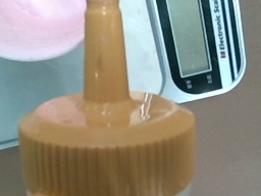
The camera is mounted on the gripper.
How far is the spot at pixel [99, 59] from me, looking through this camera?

Looks like 0.108 metres.

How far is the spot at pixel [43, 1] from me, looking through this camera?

Looks like 0.229 metres.

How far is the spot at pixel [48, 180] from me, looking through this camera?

Looks like 0.097 metres.

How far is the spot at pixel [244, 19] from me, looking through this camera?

Looks like 0.281 metres.

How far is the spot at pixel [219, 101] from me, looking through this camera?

Looks like 0.299 metres.

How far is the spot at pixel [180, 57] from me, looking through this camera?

Looks like 0.268 metres.

